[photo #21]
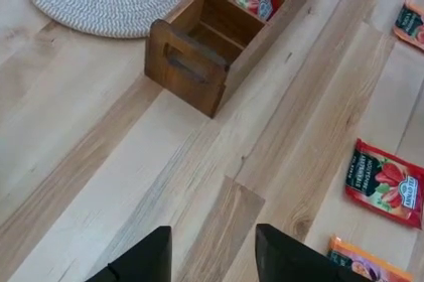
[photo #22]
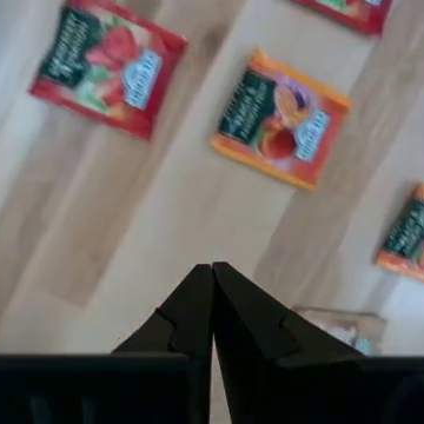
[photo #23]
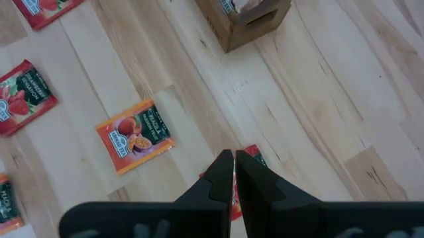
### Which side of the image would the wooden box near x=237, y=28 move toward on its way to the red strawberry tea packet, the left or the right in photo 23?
Left.

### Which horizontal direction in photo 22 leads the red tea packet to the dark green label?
Right.

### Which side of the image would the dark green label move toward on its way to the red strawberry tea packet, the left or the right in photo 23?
Left.

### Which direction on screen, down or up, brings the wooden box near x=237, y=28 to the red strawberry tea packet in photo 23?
Down.

